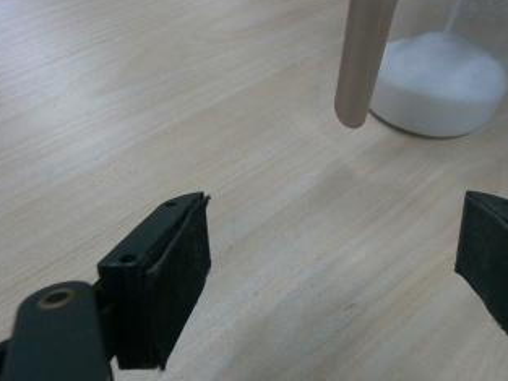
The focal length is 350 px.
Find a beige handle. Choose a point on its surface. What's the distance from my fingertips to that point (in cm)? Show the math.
Where the fingertips would meet: at (336, 209), depth ~ 11.4 cm
Beige handle: at (374, 25), depth ~ 12.5 cm
Forward = object depth - fingertip depth = 12.5 - 11.4 = 1.1 cm
Right of the fingertips ~ 1.4 cm
Down from the fingertips ~ -6.5 cm
Straight-line distance = sqrt(forward**2 + right**2 + down**2) = sqrt(1.1**2 + 1.4**2 + (-6.5)**2) = 6.7 cm
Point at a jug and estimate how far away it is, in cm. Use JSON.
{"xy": [437, 46], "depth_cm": 15.1}
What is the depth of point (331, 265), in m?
0.145
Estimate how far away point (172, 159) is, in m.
0.177
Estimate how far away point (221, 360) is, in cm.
12.3
